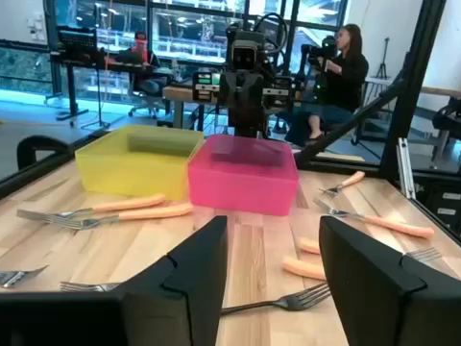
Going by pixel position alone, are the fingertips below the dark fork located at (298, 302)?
no

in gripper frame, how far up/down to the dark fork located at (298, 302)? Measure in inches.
7.3 inches down

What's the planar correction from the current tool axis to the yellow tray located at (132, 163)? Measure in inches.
7.7 inches to the left / 3.9 inches down

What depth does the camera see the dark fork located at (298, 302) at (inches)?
13.2 inches

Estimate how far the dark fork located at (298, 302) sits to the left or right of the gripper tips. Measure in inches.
1.8 inches to the right

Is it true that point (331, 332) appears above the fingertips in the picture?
no

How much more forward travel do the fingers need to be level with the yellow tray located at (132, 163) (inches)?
15.1 inches

